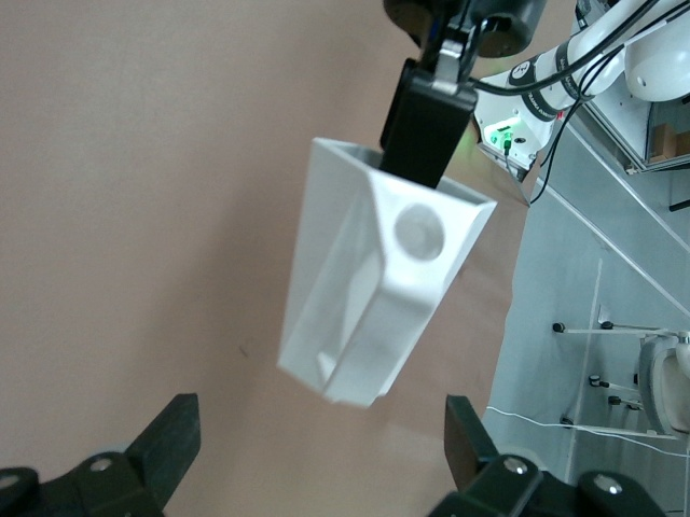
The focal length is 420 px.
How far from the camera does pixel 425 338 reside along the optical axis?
0.764 metres

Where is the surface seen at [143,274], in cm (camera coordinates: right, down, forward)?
(-25.9, 1.4, 52.7)

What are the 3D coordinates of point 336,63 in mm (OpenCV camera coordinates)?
(-20, -343, 713)

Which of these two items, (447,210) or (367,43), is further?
(367,43)

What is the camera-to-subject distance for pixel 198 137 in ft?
1.897

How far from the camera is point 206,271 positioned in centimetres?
56.7

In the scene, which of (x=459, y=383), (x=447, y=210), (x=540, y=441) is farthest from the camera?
(x=540, y=441)

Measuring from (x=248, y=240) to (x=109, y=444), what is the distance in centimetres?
30.5

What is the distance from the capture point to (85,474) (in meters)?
0.101

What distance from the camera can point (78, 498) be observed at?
3.75 inches

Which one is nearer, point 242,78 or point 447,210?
point 447,210

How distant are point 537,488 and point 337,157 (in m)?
0.189

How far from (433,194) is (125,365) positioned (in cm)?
45.4

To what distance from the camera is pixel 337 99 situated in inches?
27.83

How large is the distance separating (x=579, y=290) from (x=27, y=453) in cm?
257.5

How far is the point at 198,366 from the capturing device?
1.811ft

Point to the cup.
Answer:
(367, 303)

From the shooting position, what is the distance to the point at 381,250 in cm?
21.9
